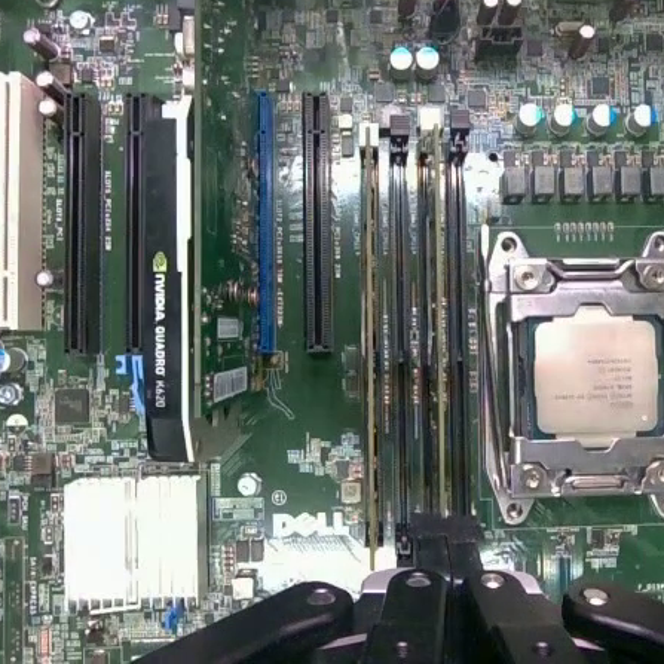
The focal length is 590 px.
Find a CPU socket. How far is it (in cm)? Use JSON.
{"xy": [591, 407], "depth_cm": 20.3}
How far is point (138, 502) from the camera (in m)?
0.195
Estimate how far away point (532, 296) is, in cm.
20.5
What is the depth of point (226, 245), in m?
0.158
